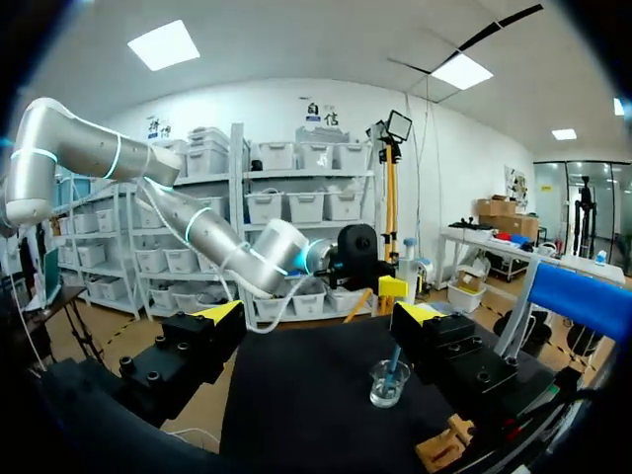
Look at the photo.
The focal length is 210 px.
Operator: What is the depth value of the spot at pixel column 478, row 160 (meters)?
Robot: 2.60
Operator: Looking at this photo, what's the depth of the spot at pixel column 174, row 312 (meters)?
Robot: 1.56
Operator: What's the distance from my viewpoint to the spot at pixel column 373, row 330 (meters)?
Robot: 0.53
